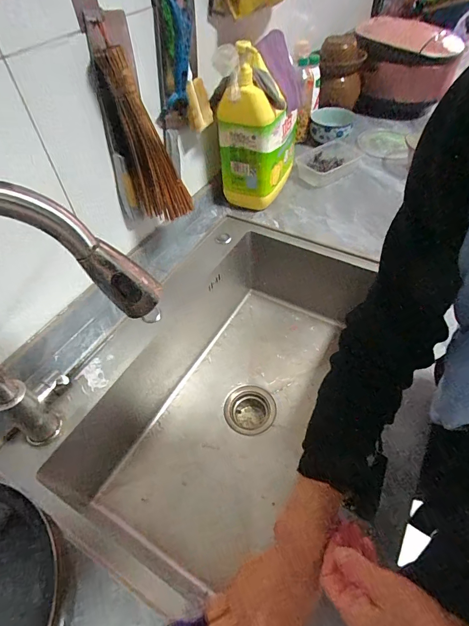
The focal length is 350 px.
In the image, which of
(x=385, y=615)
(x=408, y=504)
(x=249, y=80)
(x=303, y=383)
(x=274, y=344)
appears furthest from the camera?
(x=274, y=344)

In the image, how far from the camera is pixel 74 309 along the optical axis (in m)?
0.628

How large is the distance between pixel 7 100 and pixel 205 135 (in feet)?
1.254

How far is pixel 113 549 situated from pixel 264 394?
0.411 m

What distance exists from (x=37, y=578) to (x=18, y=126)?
1.856 feet

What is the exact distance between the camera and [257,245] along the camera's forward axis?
3.037 feet

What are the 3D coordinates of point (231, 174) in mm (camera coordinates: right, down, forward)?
(-6, -313, 801)

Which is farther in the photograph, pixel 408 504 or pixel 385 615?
pixel 408 504

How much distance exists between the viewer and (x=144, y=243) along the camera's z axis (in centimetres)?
74.2

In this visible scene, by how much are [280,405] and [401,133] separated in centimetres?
87.8

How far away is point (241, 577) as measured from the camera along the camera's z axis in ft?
1.205

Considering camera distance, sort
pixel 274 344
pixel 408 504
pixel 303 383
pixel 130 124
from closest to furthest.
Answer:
1. pixel 408 504
2. pixel 130 124
3. pixel 303 383
4. pixel 274 344

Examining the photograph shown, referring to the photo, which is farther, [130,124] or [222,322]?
[222,322]

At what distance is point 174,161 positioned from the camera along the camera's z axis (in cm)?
73.6

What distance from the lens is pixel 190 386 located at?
77.7cm

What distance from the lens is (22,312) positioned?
548mm

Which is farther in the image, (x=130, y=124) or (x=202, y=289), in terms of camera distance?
(x=202, y=289)

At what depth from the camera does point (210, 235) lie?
0.818 m

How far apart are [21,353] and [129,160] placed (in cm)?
36.1

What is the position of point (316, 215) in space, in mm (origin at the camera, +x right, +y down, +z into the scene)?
(194, -232, 842)

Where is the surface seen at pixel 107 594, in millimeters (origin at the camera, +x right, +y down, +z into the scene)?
(-143, 318, 401)

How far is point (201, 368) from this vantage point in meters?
0.809

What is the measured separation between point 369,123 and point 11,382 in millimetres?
1131
